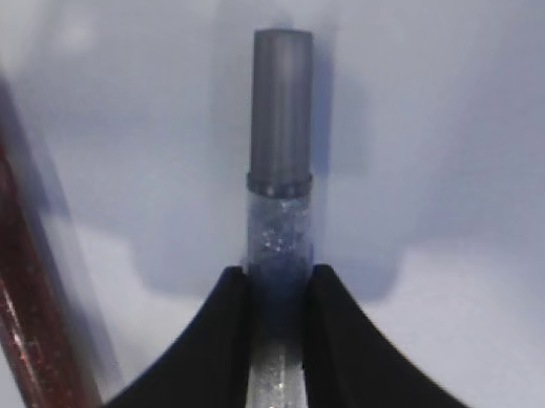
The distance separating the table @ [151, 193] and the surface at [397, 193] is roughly 0.058 metres.
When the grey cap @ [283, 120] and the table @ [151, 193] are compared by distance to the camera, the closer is the grey cap.
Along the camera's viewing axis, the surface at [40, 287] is 0.127 metres out.
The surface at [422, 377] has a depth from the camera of 0.076 metres.
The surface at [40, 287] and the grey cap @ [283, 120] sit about 0.073 metres from each other.
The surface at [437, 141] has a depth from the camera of 0.113 metres.
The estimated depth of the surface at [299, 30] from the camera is 0.098 metres.
